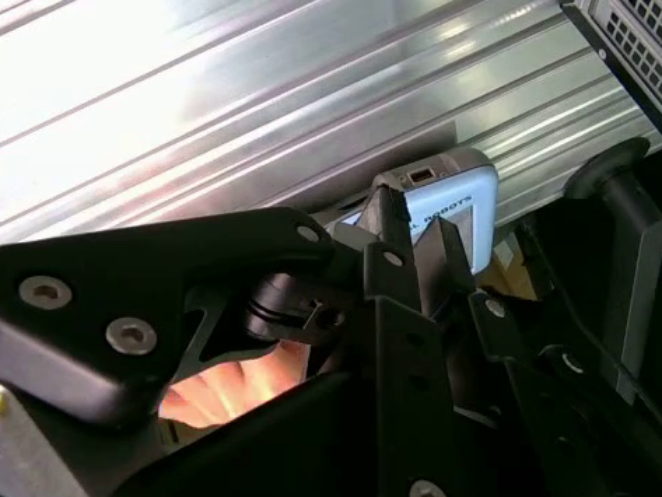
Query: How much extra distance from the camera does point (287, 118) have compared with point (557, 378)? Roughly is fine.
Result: 14 cm
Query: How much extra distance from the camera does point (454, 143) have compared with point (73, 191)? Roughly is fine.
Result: 6 cm
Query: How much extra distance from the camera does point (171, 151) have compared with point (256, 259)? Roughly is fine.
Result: 14 cm
